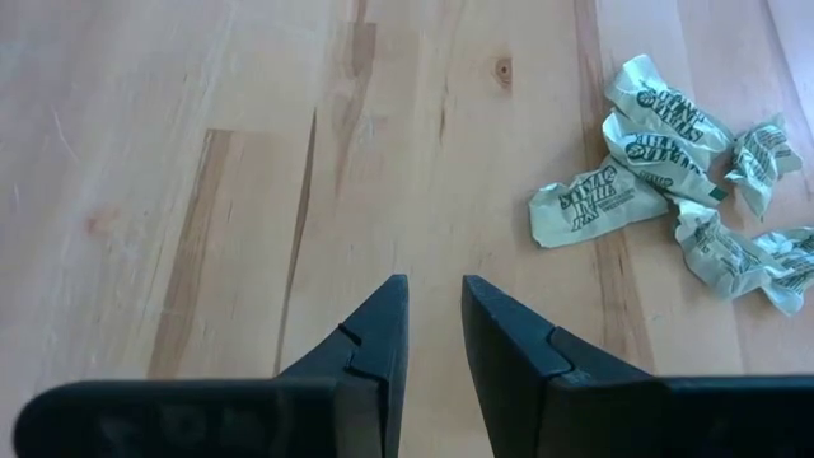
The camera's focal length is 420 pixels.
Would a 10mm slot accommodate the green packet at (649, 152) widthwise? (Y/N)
N.
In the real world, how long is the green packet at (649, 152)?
Around 55mm.
